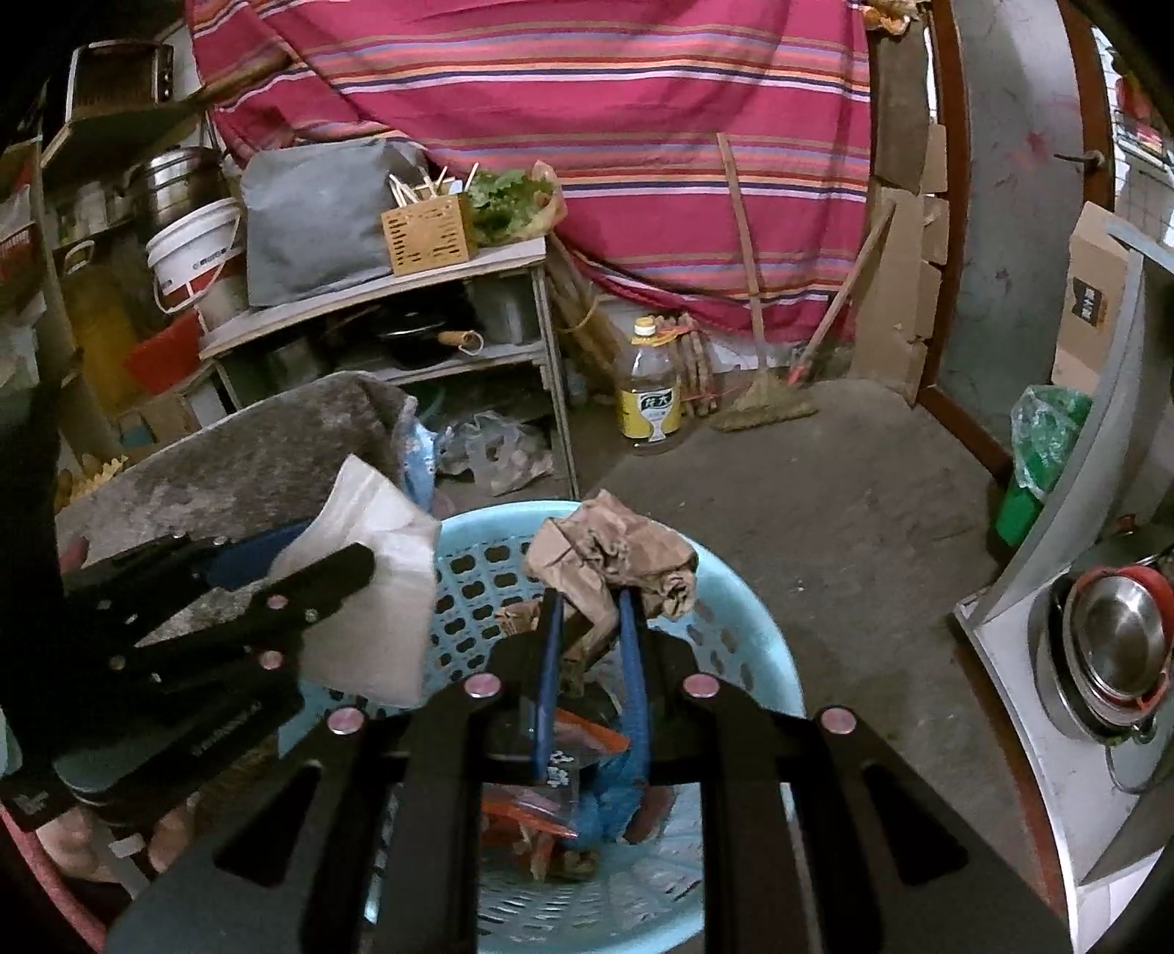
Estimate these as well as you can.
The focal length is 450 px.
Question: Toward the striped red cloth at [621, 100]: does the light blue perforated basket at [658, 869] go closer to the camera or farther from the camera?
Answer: Farther.

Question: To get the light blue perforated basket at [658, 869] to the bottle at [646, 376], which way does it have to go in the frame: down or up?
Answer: Up.

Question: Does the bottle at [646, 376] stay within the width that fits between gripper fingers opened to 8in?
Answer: Yep.

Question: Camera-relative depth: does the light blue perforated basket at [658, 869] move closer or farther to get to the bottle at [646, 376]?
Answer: Farther.

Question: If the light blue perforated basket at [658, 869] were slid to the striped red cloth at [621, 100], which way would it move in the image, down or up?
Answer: Up.

